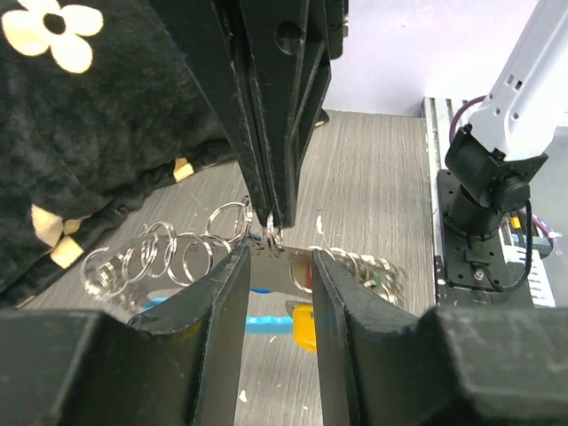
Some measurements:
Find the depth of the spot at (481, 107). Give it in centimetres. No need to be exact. ~35 centimetres
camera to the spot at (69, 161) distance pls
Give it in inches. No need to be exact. ~16 inches
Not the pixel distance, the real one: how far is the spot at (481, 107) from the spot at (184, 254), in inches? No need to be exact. ~13 inches
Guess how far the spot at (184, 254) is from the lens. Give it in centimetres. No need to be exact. ~15 centimetres
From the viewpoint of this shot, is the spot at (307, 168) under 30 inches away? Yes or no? yes
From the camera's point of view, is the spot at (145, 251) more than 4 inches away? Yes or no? yes
